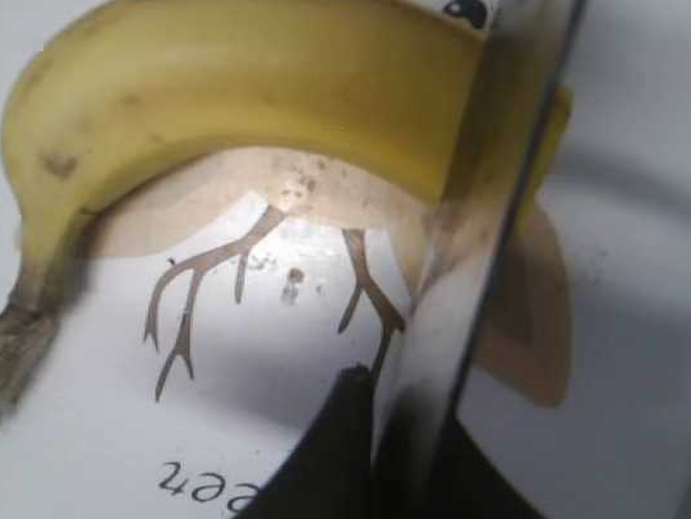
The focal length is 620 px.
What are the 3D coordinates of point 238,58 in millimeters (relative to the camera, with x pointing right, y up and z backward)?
(-20, 37, -117)

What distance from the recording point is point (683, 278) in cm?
14.6

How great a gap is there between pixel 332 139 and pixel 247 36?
0.079ft

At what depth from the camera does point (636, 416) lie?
152 millimetres

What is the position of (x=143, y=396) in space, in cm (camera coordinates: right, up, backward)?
(-5.0, -3.4, -16.1)

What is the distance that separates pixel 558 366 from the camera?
15.2cm

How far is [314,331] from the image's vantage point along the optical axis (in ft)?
0.507

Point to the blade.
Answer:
(498, 200)

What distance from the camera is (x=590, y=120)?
142mm

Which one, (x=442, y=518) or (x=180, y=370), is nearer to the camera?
(x=442, y=518)

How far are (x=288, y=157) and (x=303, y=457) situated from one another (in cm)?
7.9

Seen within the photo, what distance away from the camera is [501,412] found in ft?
0.507

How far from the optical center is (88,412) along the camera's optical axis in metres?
0.162

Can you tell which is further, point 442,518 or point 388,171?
point 388,171

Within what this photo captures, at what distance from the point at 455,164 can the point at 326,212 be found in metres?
0.042

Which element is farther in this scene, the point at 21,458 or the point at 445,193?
the point at 21,458

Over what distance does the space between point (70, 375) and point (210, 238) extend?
0.164 ft

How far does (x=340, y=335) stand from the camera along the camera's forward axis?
6.06 inches

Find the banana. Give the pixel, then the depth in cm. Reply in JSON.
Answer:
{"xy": [244, 73], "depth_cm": 11.8}
